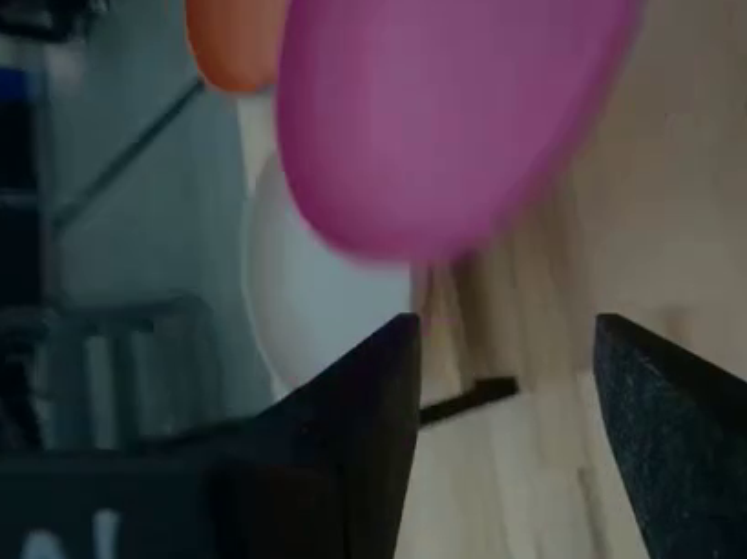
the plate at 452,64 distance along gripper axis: 11 cm.
